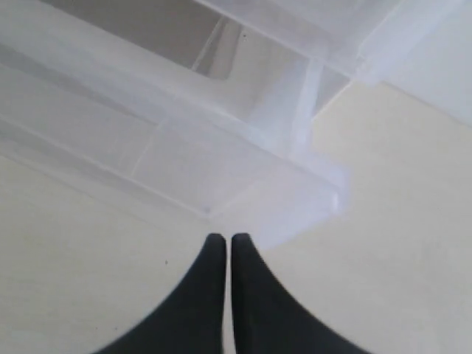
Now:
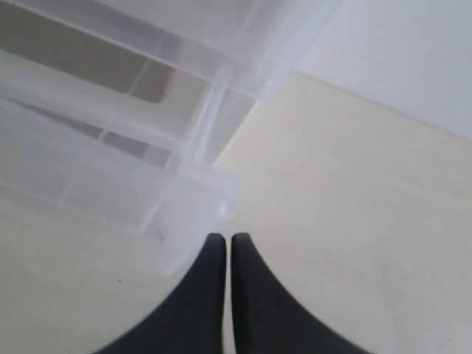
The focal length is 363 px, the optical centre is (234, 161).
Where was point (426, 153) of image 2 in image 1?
out of view
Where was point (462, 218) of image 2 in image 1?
out of view
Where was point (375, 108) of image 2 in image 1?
[424, 104]
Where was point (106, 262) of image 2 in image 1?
[151, 242]
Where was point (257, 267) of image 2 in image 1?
on the gripper
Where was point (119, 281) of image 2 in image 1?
[164, 264]
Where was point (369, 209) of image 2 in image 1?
[415, 210]
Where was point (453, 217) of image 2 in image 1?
out of view
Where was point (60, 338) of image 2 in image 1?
[103, 320]
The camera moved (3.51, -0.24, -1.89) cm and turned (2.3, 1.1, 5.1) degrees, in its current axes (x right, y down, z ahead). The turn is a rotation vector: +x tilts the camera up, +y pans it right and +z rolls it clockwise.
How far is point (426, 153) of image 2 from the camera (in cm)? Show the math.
Same point in image 1: out of view, so can't triangulate
Estimated depth ≈ 47.3 cm
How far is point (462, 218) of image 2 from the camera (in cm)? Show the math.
Same point in image 1: out of view, so can't triangulate
Estimated depth ≈ 42.6 cm
